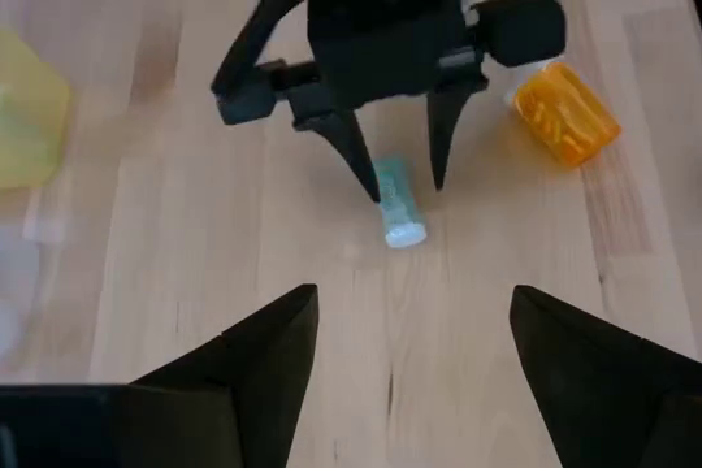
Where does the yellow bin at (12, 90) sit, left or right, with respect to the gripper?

Left

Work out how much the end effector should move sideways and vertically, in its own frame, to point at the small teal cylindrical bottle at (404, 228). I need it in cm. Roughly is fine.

1 centimetre to the right, then 3 centimetres down

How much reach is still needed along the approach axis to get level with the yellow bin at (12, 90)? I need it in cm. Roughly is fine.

28 centimetres

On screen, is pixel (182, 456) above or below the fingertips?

Below

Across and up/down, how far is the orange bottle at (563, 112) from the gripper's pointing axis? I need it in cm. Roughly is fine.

11 centimetres to the right, 4 centimetres up

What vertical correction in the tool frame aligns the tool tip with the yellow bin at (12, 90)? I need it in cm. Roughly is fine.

5 centimetres up

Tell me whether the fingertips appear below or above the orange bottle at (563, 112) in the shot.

Below

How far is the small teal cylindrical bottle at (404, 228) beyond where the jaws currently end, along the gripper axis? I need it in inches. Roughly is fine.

7 inches

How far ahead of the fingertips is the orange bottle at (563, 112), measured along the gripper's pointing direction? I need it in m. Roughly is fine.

0.18 metres

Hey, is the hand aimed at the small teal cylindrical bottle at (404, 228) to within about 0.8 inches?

No

